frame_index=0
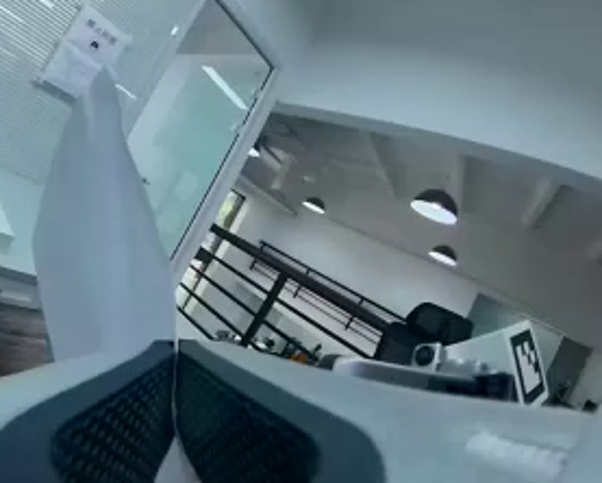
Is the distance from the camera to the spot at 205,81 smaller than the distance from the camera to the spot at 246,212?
yes
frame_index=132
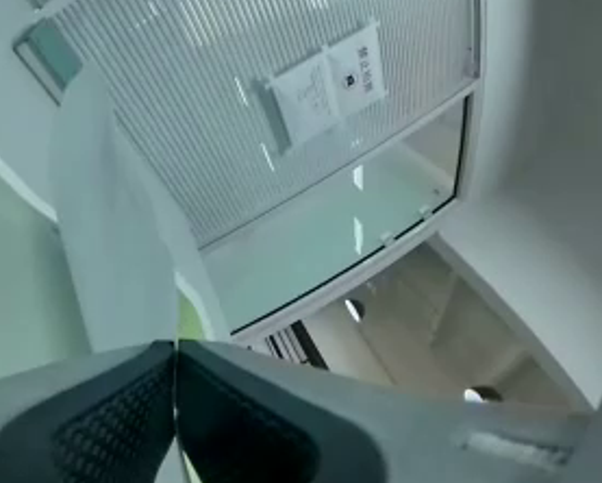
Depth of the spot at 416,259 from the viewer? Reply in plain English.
The spot at 416,259 lies at roughly 507 cm from the camera.
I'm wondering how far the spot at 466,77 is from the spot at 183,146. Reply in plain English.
The distance separating the spot at 183,146 and the spot at 466,77 is roughly 144 cm.
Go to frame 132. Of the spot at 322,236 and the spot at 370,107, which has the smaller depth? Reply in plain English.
Comparing the spot at 322,236 and the spot at 370,107, the smaller distance from the camera belongs to the spot at 370,107.
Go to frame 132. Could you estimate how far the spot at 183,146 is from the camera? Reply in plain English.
From where the picture was taken, the spot at 183,146 is about 98 cm away.
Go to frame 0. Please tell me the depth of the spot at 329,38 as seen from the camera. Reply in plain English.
The distance from the camera to the spot at 329,38 comes out to 247 cm.
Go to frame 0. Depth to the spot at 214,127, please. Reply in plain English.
The camera is separated from the spot at 214,127 by 218 cm.
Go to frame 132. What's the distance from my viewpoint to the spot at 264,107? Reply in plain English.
The scene depth at the spot at 264,107 is 105 cm.
